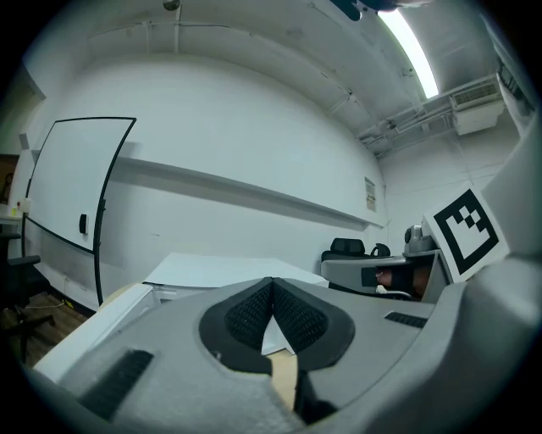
The camera's distance to the surface at (356, 168) comes out to 1.7 m.
The surface at (356, 168) and the surface at (361, 185) are 0.3 m apart.
Comparing how far the surface at (285, 144) and the surface at (216, 267) are from the camera, the farther is the surface at (285, 144).
The camera's distance to the surface at (361, 185) is greater than its distance to the surface at (288, 206) by 0.5 m.
The scene depth at the surface at (312, 271) is 1.3 m.
The camera's distance to the surface at (312, 279) comes out to 0.3 m.
